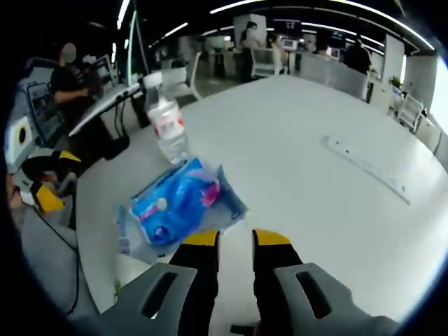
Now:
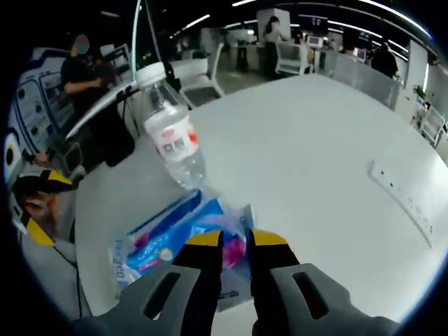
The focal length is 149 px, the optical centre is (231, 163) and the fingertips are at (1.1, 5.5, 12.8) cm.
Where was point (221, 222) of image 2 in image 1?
[202, 174]
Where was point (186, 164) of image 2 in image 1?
[175, 142]
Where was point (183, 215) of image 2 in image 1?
[174, 174]
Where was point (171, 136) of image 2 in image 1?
[165, 120]
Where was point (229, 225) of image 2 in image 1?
[207, 176]
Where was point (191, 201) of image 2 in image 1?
[179, 167]
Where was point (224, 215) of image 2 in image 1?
[203, 169]
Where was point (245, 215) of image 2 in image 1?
[219, 172]
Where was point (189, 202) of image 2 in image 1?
[177, 168]
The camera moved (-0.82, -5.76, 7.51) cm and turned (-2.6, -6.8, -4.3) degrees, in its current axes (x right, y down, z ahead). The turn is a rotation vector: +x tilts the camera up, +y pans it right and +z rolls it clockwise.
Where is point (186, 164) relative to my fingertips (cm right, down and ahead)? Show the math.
Same point in image 1: (175, 142)
Lens distortion: too large to triangulate
Estimated depth ≈ 18.6 cm
Right of the camera = (x − centre x) × depth / focal length = (186 − 231) × 18.6 / 149 = -5.6 cm
Down from the camera = (y − centre y) × depth / focal length = (164 − 163) × 18.6 / 149 = 0.1 cm
Offset = (right, down, depth) − fingertips = (-5.6, 0.1, 18.6) − (1.1, 5.5, 12.8) = (-6.7, -5.4, 5.8) cm
Between the fingers? no
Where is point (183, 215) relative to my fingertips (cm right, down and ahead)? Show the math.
Same point in image 1: (174, 174)
Lens distortion: too large to triangulate
Estimated depth ≈ 15.6 cm
Right of the camera ≈ -5.4 cm
Down from the camera ≈ 5.9 cm
Offset = (right, down, depth) − fingertips = (-5.4, 5.9, 15.6) − (1.1, 5.5, 12.8) = (-6.5, 0.4, 2.8) cm
Between the fingers? no
